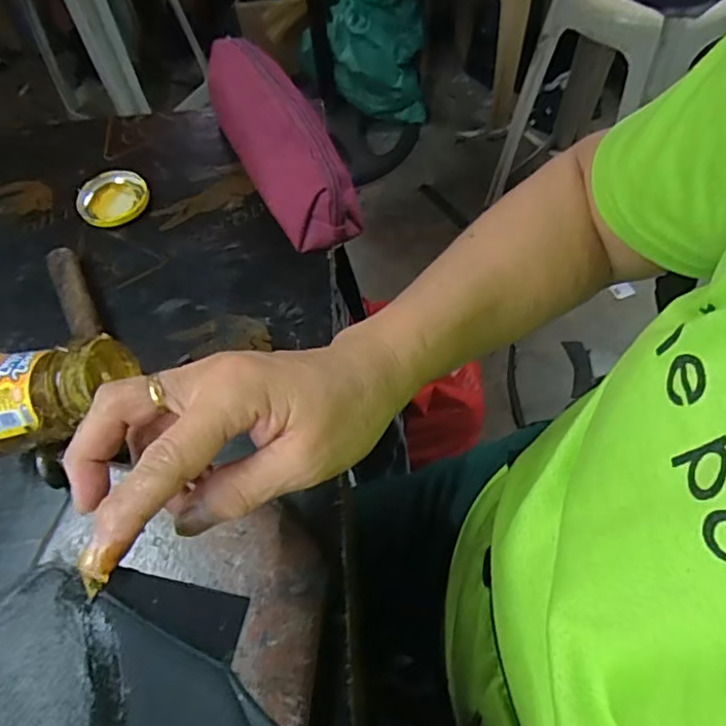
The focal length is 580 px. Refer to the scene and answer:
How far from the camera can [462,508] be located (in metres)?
0.483

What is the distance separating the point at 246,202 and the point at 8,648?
38.0 cm

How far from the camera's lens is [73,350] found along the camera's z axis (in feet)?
1.156

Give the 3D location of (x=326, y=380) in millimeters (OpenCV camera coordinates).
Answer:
(-15, 8, 246)

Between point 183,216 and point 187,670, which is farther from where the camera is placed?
point 183,216

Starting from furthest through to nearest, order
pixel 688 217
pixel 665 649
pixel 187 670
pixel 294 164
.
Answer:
pixel 294 164 > pixel 688 217 > pixel 665 649 > pixel 187 670

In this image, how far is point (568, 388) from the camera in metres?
1.215

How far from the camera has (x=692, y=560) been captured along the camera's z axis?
0.661ft

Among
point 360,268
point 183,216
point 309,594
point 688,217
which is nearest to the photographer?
point 688,217

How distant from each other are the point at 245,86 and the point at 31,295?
0.805ft

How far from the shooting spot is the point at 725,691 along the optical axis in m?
0.198

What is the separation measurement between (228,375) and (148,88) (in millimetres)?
1845

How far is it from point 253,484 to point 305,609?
12.0cm

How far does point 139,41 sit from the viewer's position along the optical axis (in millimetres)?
1667

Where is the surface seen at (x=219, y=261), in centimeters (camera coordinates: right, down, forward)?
(-11.6, -8.2, 46.9)

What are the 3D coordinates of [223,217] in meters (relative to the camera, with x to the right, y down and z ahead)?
(-0.118, -0.123, 0.491)

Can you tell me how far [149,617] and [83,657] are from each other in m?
0.023

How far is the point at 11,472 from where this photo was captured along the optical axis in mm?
393

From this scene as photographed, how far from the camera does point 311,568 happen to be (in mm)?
331

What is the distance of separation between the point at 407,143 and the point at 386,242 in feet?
0.986

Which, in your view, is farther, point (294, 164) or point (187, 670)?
point (294, 164)

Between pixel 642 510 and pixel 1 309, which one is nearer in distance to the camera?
pixel 642 510

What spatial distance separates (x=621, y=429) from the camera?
24.4 centimetres
